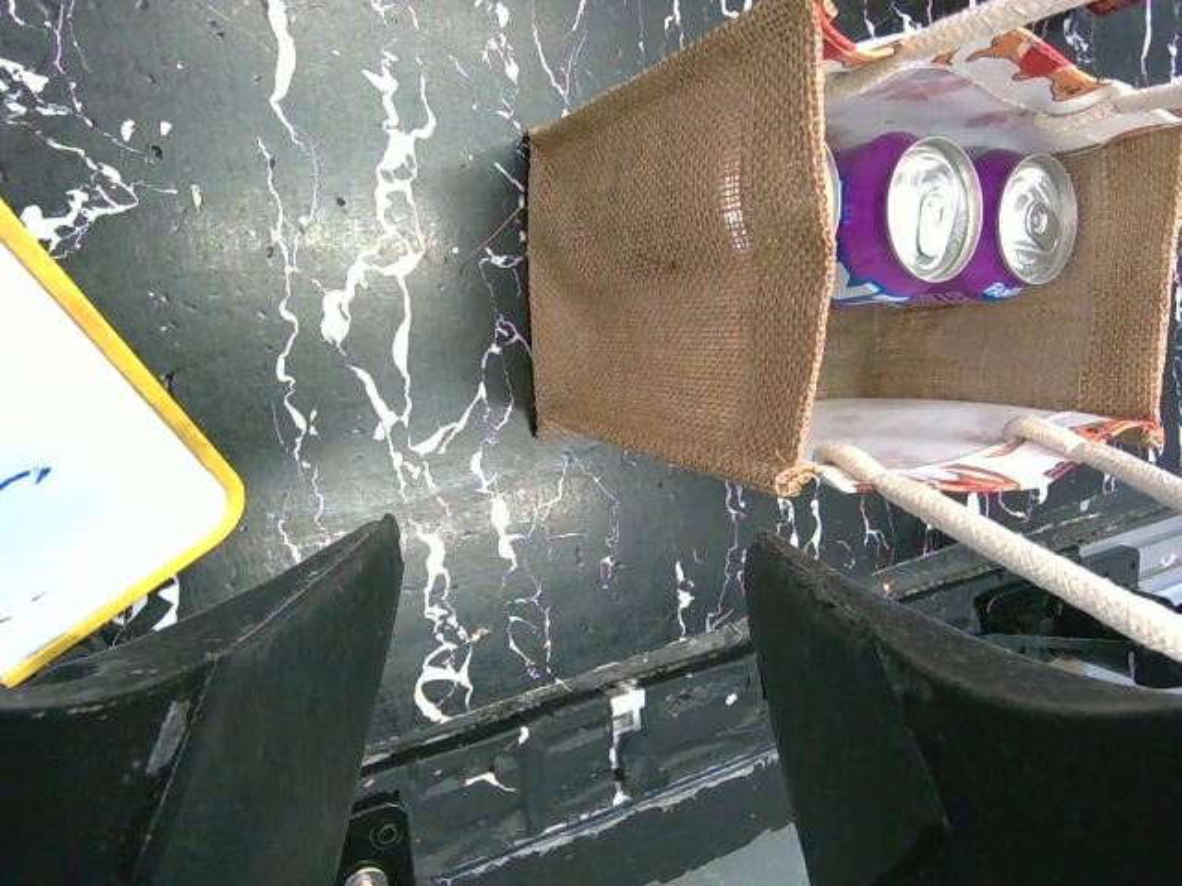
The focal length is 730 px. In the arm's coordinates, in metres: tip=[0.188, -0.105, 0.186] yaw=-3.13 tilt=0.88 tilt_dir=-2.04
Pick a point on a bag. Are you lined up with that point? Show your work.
Bag: pixel (687, 277)
Where the gripper would land, going straight down: (370, 450)
Gap right in the image ≈ 0.079 m
Gap up in the image ≈ 0.064 m
Image right, in the arm's axes = (cos(yaw), sin(yaw)) = (cos(-3.13), sin(-3.13)) = (-1.000, -0.012)
Image up, in the arm's axes = (-sin(yaw), cos(yaw)) = (0.012, -1.000)
Move = gap right × image right + gap up × image up = 0.079 × (-1.000, -0.012) + 0.064 × (0.012, -1.000) = (-0.078, -0.065) m
Target = tip + move = (0.188, -0.105) + (-0.078, -0.065) = (0.110, -0.170) m
Length of the move = √((-0.078)² + (-0.065)²) = 0.102 m
Lined up (within 0.02 m)? 0.102 ≥ 0.02, so no
